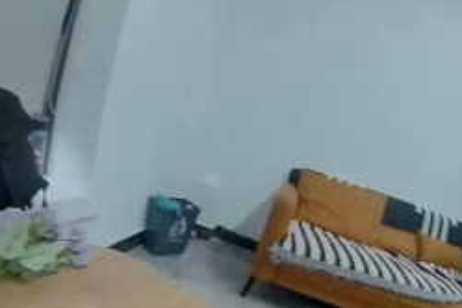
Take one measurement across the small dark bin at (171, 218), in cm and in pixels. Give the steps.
Real span ≈ 25.3 cm
Opposite edges: (146, 223), (192, 231)
Span in the image = √((192 − 146)² + (231 − 223)²) = 47 px
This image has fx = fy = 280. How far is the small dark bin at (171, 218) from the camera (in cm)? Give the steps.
Distance = focal length × real span ÷ span in the image = 280 × 25.3 ÷ 47 = 150.7 cm
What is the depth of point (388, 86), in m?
1.449
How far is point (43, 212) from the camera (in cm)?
39.2
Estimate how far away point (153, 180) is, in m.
1.463
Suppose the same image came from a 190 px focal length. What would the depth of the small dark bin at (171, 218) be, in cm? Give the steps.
Distance = focal length × real span ÷ span in the image = 190 × 25.3 ÷ 47 = 102.3 cm
